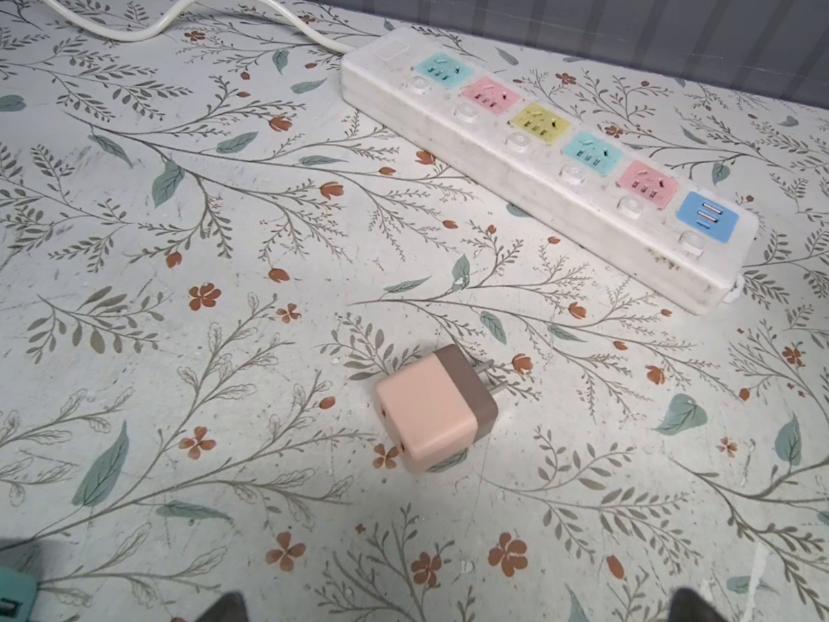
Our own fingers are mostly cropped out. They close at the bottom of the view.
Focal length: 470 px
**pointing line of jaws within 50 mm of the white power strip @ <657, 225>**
No.

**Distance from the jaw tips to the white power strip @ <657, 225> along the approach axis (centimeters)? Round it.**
22

